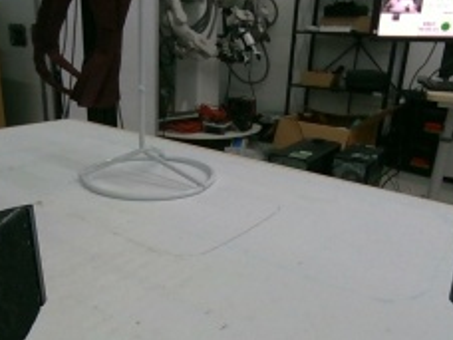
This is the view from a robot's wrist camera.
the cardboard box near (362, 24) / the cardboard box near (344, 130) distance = 89.3 cm
